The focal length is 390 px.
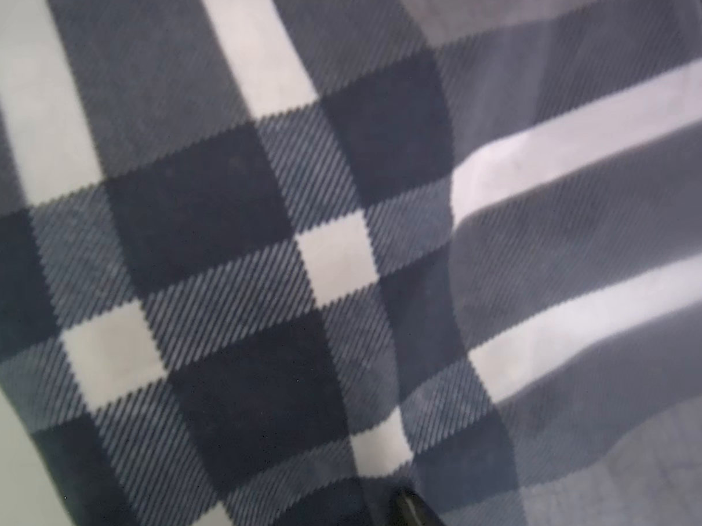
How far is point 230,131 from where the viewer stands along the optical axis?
0.071 metres

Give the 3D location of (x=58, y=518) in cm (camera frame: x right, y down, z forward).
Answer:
(-6.9, 5.7, 7.7)

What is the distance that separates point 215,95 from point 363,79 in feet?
0.093

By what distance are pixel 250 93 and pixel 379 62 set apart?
0.086 feet

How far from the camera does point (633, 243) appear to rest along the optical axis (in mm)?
109

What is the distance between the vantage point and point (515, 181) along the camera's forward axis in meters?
0.097

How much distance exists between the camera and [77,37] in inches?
2.50

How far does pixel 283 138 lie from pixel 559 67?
0.066m

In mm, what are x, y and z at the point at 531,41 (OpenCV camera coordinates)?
(37, -44, 97)

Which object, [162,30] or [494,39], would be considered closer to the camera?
[162,30]

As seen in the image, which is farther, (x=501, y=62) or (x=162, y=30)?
(x=501, y=62)

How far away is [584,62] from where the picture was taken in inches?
4.05

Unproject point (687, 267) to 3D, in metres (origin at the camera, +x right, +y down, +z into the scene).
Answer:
(0.081, 0.002, 0.116)

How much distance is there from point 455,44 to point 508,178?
29 millimetres

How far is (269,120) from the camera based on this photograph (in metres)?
0.072

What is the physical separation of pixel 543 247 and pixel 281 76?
69 millimetres

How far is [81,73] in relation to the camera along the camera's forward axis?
0.063 meters

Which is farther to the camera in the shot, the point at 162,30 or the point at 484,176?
the point at 484,176

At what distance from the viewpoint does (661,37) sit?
0.357ft

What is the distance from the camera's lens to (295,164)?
0.074m

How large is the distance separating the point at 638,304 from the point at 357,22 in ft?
0.303
